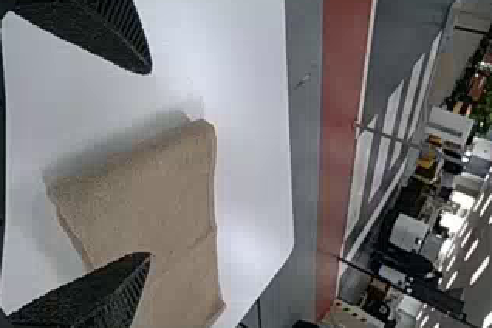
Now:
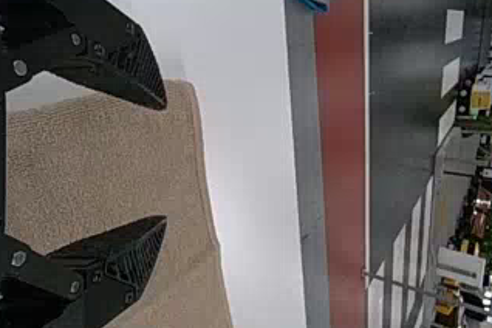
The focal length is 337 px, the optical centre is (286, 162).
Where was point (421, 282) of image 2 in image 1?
[409, 136]
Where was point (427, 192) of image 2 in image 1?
[432, 49]
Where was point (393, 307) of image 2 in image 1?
[379, 157]
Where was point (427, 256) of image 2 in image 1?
[420, 113]
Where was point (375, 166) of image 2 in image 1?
[381, 13]
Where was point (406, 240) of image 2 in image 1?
[401, 97]
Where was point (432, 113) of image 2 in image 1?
out of view
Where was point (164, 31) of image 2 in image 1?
out of view
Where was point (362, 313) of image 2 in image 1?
[349, 160]
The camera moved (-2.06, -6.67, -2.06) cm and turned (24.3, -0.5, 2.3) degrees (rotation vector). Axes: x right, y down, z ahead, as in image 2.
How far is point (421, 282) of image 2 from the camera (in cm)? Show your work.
Same point in image 1: (409, 136)
Lens distortion: small
Without the rotation = (409, 136) rotated by (-24.3, 0.5, -2.3) degrees = (421, 279)
Shift in y = 279 - 282 = -3 px, too small to triangulate
Depth: about 644.1 cm
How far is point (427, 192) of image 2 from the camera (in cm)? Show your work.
Same point in image 1: (432, 49)
Lens distortion: small
Without the rotation = (432, 49) rotated by (-24.3, 0.5, -2.3) degrees = (426, 190)
Shift in y = 190 - 192 = -2 px, too small to triangulate
Depth: about 595.4 cm
